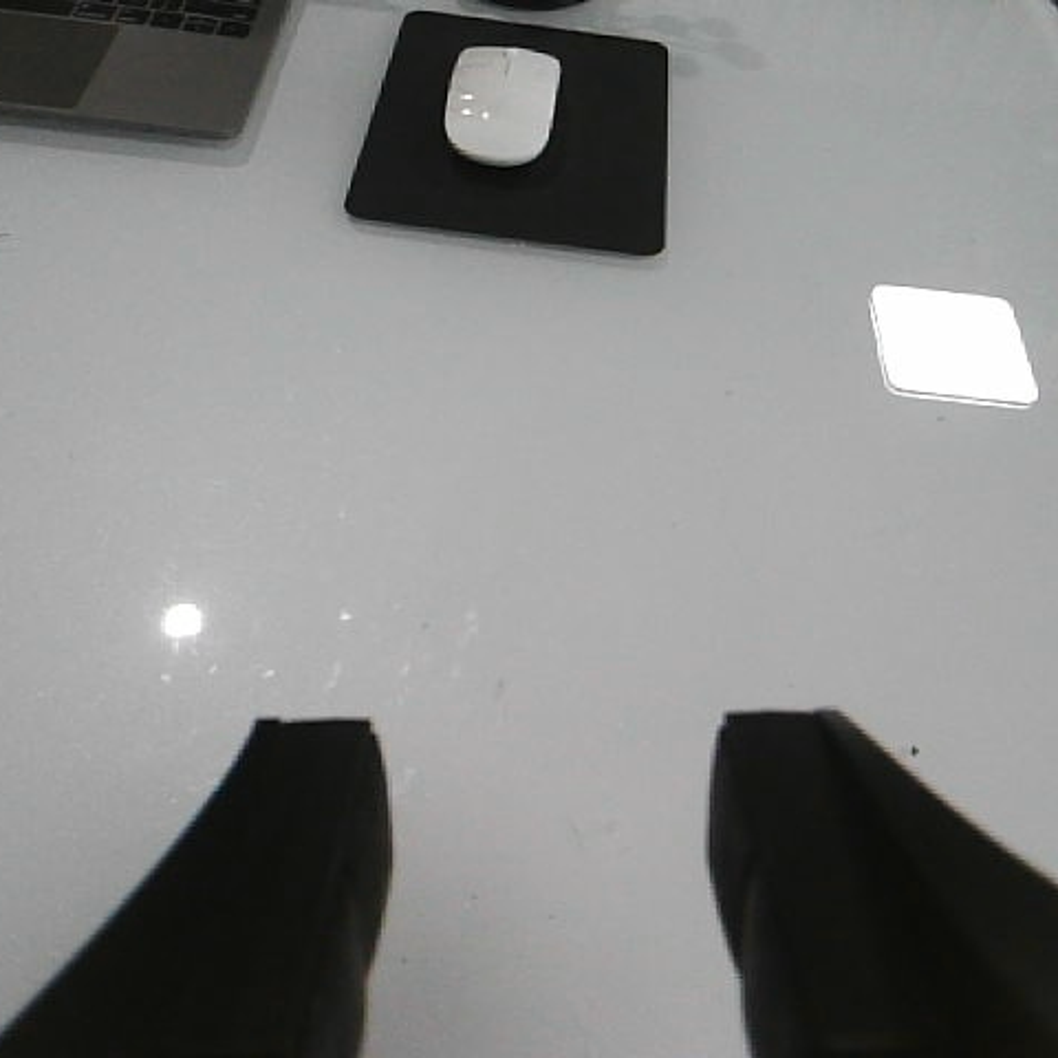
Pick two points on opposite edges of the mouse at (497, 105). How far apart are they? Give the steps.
Physical size: about 5.5 cm
Edge pixels: (449, 97), (551, 114)
Size in the image = sqrt((551 - 449)^2 + (114 - 97)^2) = 103 px
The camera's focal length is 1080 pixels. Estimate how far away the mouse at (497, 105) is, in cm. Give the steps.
Depth = focal length * physical size / size in the image = 1080 * 5.5 / 103 = 57.7 cm
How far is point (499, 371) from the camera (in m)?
0.488
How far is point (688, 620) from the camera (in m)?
0.415
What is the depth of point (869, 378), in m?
0.507
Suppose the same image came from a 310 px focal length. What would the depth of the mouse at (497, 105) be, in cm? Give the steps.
Depth = focal length * physical size / size in the image = 310 * 5.5 / 103 = 16.6 cm
